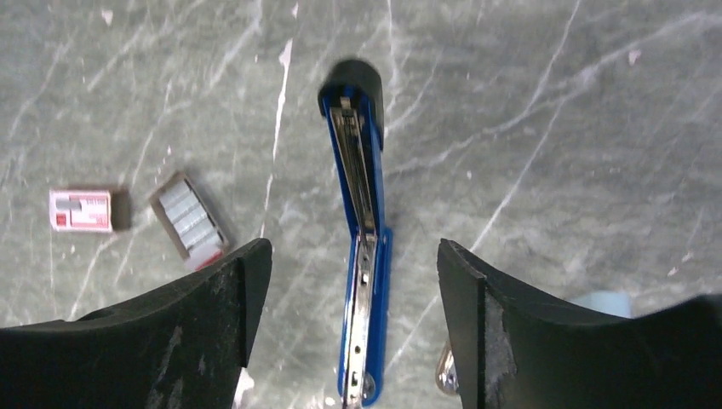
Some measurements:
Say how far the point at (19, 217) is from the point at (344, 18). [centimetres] About 37.5 centimetres.
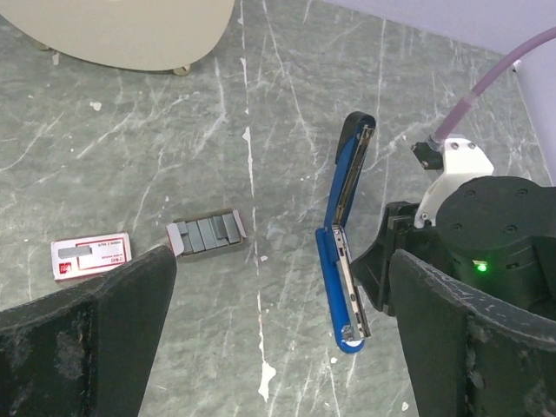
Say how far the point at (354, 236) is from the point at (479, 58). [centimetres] About 53.9 centimetres.
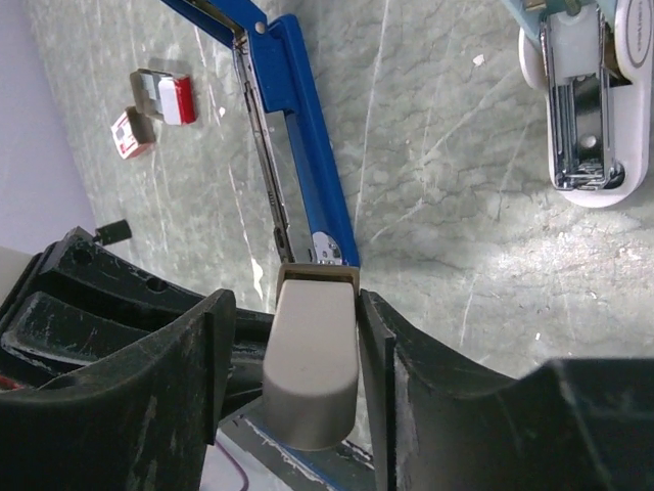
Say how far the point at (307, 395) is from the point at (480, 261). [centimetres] About 12.3 centimetres.
